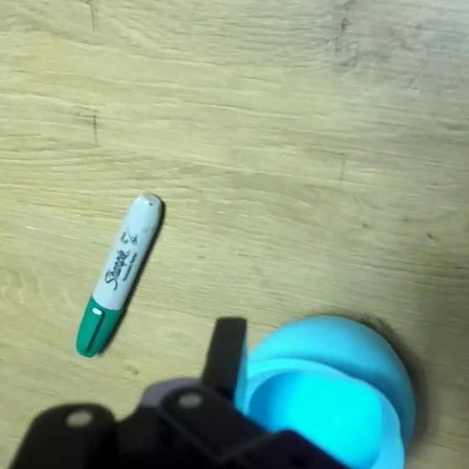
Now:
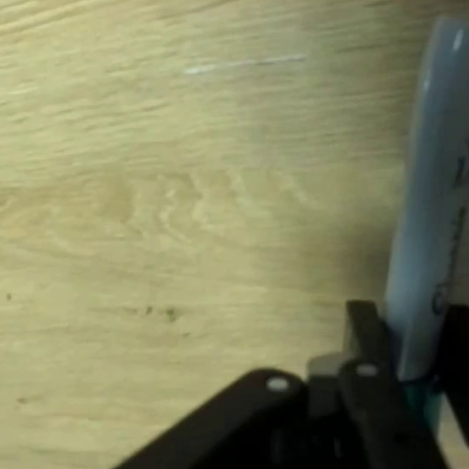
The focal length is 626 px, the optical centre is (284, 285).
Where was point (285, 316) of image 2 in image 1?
[54, 365]
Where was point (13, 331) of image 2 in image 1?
out of view
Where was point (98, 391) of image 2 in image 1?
out of view
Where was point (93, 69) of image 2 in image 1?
out of view
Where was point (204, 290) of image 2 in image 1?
[15, 336]
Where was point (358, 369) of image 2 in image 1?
on the gripper
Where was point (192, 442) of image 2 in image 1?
on the gripper
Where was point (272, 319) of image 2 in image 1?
[47, 364]
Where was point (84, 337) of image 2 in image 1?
out of view
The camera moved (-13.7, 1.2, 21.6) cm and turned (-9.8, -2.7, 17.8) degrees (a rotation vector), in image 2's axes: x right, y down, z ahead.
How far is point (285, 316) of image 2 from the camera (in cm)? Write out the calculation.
In image 1: (54, 365)
Lens distortion: small
With the camera's turn undone = (54, 365) rotated by (9.8, 2.7, -17.8) degrees = (108, 319)
Disparity in x = 108 - 285 = -177 px
Pixels from centre = 108 - 284 = -176 px
Depth = (focal length * move right - pixels from centre * move ahead) / disparity = (626 * (-13.7) - (-176) * 21.6) / (-177) = (-8576.2 - (-3801.6)) / (-177) = -4774.6 / (-177) = 27.0 cm
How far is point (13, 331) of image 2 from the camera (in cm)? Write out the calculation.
In image 1: out of view, so can't triangulate
Depth ≈ 31.6 cm
